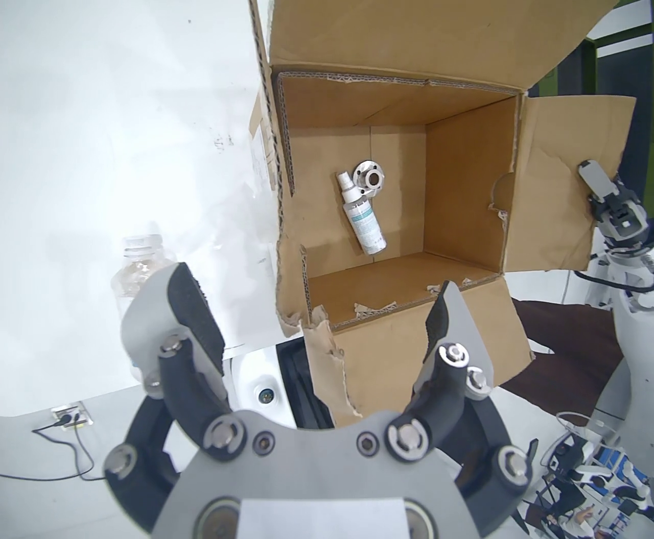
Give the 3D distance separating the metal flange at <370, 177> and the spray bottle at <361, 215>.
~5.8 cm.
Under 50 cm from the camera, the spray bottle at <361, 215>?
Yes.
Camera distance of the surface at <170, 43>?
~26.5 cm.
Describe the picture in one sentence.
A gripper's two fingers point toward an open brown box holding a white bottle and a round metal flange, with a clear bottle on the white surface to the left.
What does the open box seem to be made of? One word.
Cardboard
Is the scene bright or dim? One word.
Bright
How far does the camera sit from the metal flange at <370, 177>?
~35.4 cm.
